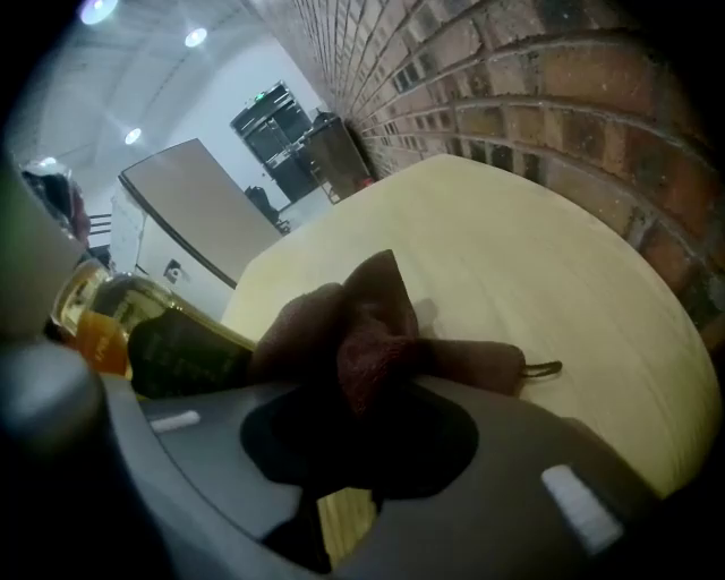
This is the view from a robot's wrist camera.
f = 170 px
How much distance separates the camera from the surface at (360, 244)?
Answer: 9.0 in
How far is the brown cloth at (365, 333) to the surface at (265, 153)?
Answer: 225.8 in
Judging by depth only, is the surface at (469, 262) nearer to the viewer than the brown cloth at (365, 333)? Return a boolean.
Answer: false
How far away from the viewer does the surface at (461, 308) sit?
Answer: 4.5 in
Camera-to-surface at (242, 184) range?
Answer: 153.3 in
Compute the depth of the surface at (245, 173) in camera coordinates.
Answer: 147.9 in
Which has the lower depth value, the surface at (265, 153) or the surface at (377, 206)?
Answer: the surface at (377, 206)
